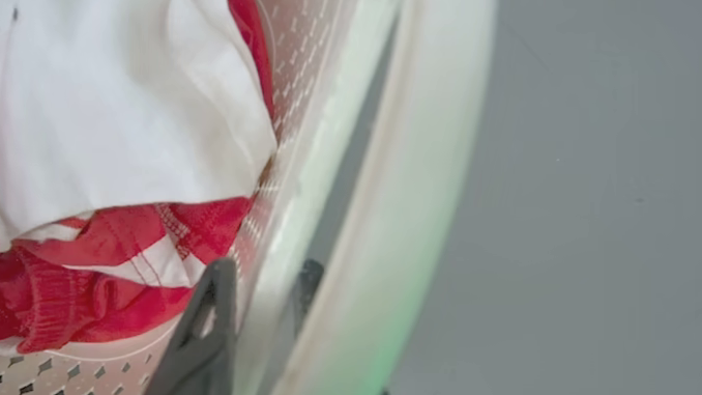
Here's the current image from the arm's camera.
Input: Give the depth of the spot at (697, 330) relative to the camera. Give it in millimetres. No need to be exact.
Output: 373mm.
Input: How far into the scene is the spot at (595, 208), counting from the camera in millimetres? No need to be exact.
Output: 379mm.
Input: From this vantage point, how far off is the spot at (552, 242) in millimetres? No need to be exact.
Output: 362mm.
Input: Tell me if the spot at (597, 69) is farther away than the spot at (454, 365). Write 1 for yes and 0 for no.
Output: 1
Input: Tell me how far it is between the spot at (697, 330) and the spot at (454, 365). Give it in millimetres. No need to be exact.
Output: 165mm.
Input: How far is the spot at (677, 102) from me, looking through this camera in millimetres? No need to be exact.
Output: 407mm.
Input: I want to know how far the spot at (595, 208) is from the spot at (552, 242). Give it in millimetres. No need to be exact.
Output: 43mm.
